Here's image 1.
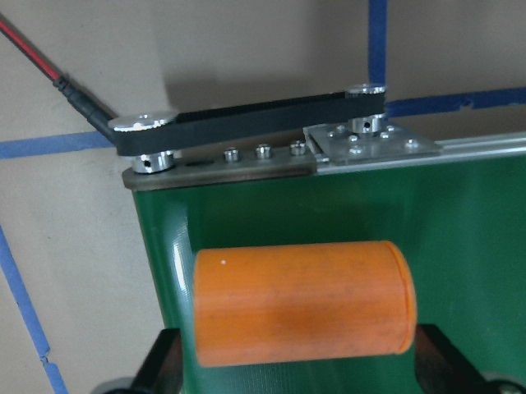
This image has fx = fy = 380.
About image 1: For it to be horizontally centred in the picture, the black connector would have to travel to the right.
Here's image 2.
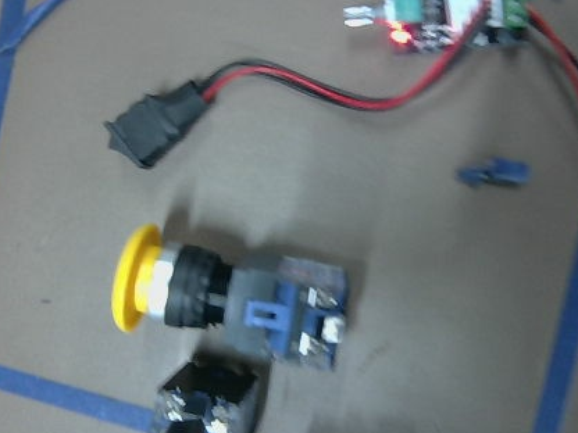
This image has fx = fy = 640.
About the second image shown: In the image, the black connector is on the left.
